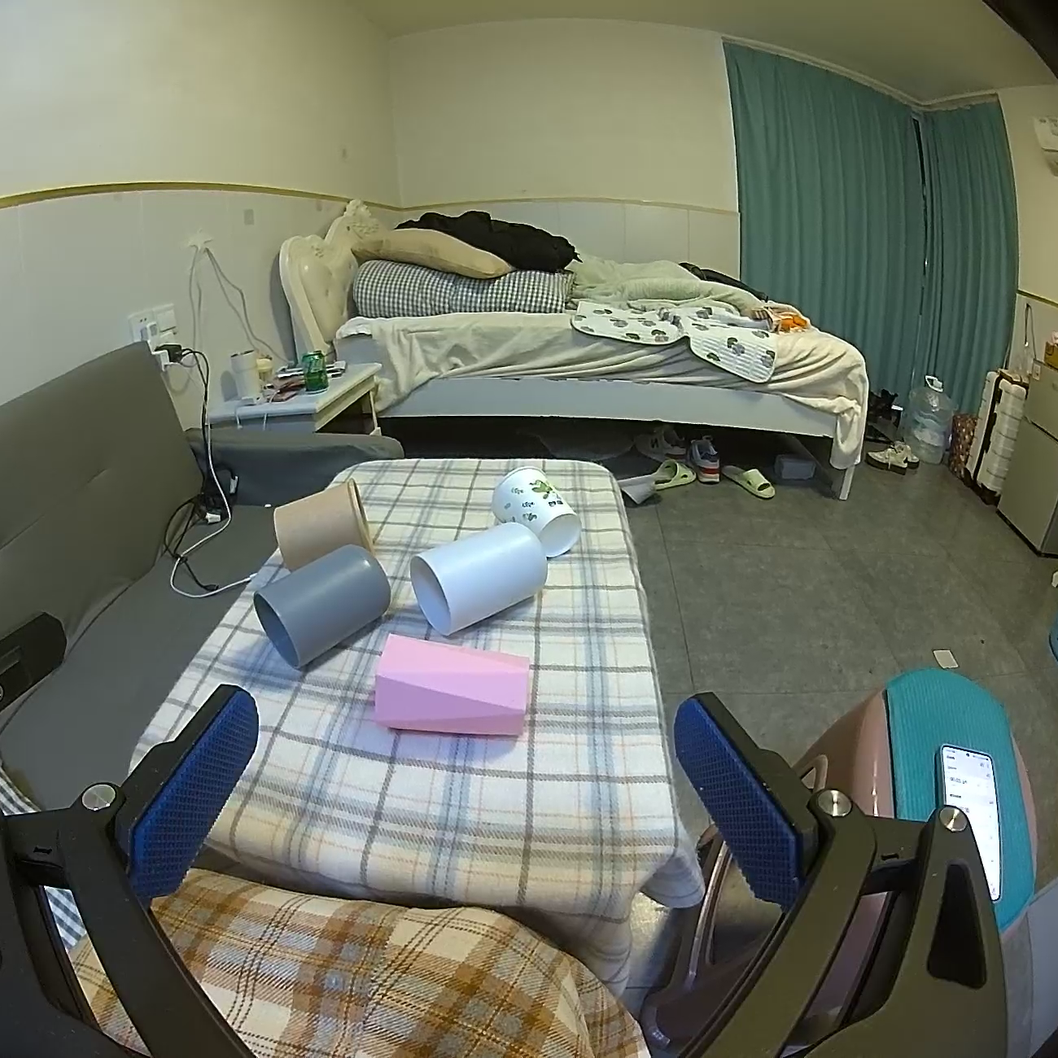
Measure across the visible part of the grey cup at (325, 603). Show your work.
Actual span ≈ 6.6 cm
Endpoints: (302, 567), (347, 636)
Span in pixels = √((347 − 302)² + (636 − 567)²) = 82 px
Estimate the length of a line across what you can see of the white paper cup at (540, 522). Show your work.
Actual span ≈ 9.9 cm
Endpoints: (505, 477), (565, 553)
Span in pixels = √((565 − 505)² + (553 − 477)²) = 97 px
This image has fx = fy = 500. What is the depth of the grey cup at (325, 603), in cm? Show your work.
Distance from the camera = focal length × actual span ÷ span in pixels = 500 × 6.6 ÷ 82 = 40.2 cm
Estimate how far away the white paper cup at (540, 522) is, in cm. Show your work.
Distance from the camera = focal length × actual span ÷ span in pixels = 500 × 9.9 ÷ 97 = 51.0 cm
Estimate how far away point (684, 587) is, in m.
1.231
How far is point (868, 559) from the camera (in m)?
1.243
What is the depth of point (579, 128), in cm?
214.8
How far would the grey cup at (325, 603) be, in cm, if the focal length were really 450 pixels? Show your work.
Distance from the camera = focal length × actual span ÷ span in pixels = 450 × 6.6 ÷ 82 = 36.2 cm
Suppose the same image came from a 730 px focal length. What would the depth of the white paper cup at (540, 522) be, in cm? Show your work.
Distance from the camera = focal length × actual span ÷ span in pixels = 730 × 9.9 ÷ 97 = 74.5 cm
